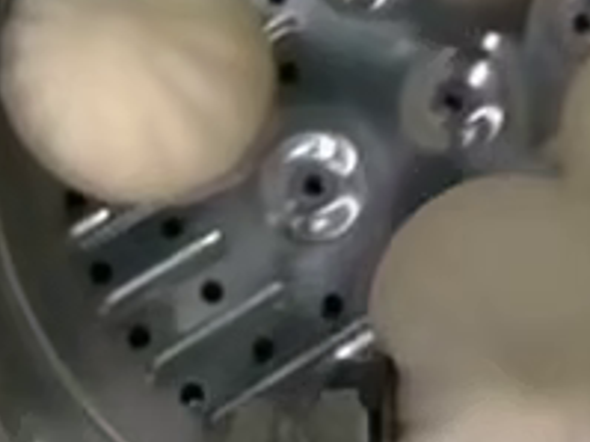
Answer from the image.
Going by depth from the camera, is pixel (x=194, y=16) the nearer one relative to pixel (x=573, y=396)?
no
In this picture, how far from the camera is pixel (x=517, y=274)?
22.2 cm
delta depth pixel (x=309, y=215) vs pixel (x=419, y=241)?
7.1 cm
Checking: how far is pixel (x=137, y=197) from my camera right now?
28.3 cm
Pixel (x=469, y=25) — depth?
29.9 cm
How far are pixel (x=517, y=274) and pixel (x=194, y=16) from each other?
11.2 cm
